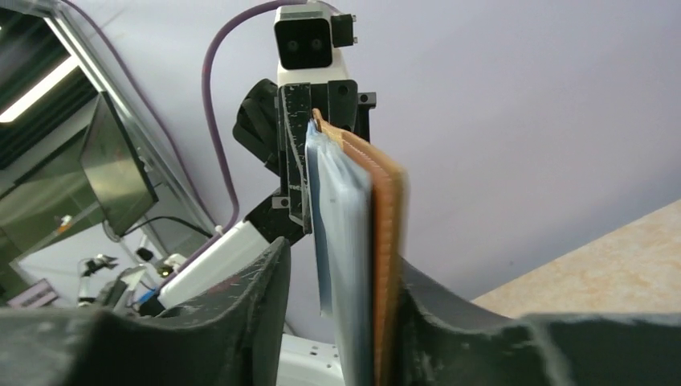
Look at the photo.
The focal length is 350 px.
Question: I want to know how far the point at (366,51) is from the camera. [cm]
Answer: Close to 64.3 cm.

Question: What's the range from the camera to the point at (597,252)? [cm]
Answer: I'd estimate 60.0 cm.

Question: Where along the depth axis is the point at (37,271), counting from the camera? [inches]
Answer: It's 118.6 in away.

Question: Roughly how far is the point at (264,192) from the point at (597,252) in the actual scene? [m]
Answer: Just about 0.626 m.

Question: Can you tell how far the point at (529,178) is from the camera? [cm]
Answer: 66.4 cm.

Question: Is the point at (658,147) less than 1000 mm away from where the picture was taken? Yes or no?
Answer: Yes

